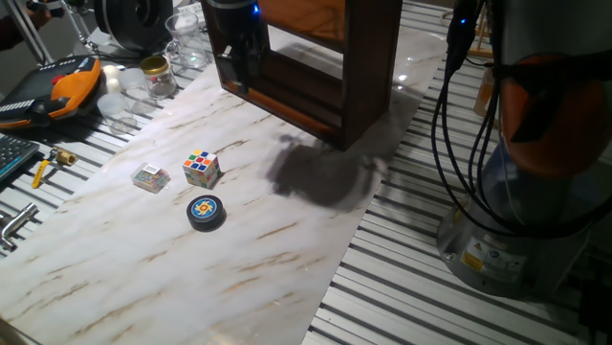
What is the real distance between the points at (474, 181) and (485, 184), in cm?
2.3
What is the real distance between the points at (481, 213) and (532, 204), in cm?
7.4
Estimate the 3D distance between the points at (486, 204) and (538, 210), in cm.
7.3
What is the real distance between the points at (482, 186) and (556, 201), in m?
0.103
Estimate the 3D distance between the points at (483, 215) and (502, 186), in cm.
5.5
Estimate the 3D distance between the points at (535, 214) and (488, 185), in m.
0.078
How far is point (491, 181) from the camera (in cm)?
68.5
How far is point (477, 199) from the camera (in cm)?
70.0
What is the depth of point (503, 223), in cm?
67.1
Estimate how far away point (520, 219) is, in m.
0.657
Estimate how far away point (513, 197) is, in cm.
66.2
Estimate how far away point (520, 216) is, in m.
0.656
